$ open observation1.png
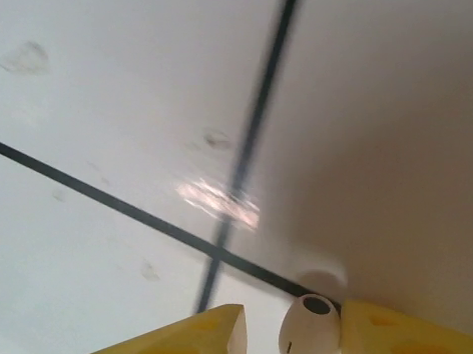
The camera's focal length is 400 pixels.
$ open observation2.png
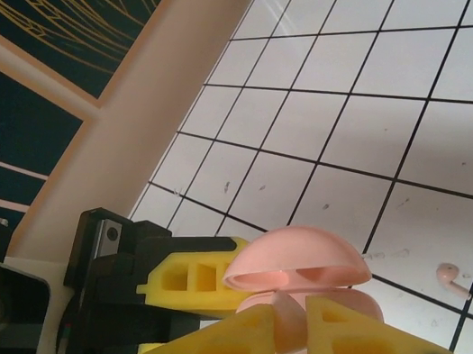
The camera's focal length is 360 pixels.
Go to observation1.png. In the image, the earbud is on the right.
